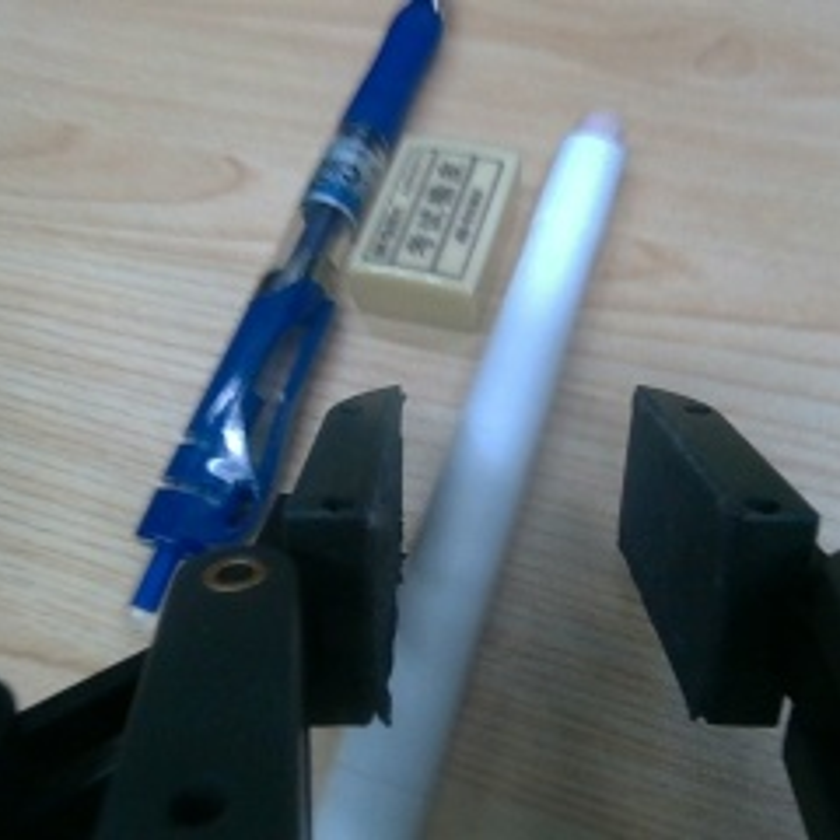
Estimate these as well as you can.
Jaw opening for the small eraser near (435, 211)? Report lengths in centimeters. 2.3 centimeters
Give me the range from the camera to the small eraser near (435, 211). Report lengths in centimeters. 13.0 centimeters
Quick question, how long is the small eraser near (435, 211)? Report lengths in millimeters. 33 millimeters
